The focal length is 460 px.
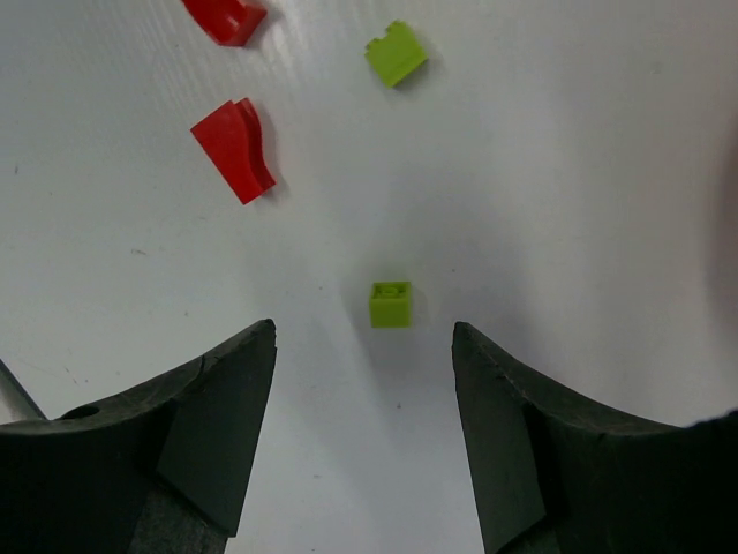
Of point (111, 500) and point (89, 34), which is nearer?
point (111, 500)

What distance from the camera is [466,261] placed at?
0.598ft

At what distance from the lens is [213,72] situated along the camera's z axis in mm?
162

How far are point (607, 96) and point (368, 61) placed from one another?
0.082m

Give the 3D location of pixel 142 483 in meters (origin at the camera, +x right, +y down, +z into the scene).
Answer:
(-0.035, 0.031, 0.067)

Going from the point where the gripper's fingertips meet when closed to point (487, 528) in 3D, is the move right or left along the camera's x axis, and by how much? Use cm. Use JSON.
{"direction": "right", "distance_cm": 3.0}

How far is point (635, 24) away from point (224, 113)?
0.448ft

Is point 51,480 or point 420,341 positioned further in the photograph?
point 420,341

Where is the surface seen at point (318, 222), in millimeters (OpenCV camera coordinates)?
(-24, -21, 182)

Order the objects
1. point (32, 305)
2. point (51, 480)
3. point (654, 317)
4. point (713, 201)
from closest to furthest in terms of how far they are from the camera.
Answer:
point (51, 480)
point (713, 201)
point (654, 317)
point (32, 305)

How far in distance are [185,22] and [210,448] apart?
0.469 feet

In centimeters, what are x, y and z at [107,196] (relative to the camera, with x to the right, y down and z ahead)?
(-11.3, -3.3, 18.8)

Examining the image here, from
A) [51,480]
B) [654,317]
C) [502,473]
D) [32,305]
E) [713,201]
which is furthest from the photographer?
[32,305]

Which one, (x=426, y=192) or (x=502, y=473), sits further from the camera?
(x=426, y=192)

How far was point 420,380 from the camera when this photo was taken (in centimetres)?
21.0

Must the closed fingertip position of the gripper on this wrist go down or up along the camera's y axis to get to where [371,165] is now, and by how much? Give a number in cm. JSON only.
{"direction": "up", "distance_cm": 5.9}

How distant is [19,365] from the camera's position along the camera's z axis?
0.773 ft

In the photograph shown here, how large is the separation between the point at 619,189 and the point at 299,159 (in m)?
0.119

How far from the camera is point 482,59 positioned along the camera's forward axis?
15.1 cm

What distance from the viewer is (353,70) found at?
157 millimetres

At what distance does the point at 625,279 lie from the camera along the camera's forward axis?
178 millimetres

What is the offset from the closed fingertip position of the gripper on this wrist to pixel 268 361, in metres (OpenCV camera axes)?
(-0.028, 0.008, -0.012)

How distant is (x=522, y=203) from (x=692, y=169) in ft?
0.192

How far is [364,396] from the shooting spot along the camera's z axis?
0.714 ft

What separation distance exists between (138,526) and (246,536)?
0.242 meters

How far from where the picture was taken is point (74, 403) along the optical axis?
0.797 feet

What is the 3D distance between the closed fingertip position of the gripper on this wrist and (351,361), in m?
0.065
